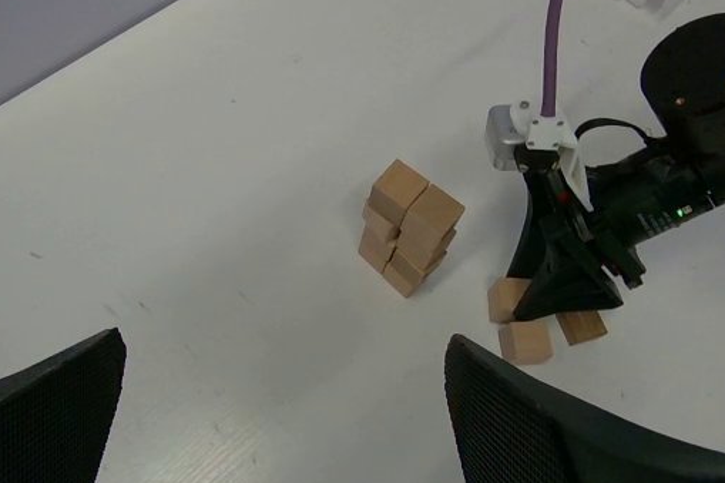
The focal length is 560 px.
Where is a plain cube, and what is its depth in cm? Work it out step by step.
Location: (524, 341)
Endpoints: (501, 345), (550, 341)
Apparent size = sqrt((550 - 501)**2 + (345 - 341)**2) = 49 px
Actual size ~ 3.9 cm
Depth = focal length * actual size / apparent size = 560 * 3.9 / 49 = 44.6 cm
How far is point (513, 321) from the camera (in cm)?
46.0
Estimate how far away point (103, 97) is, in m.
0.56
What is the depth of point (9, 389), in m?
0.10
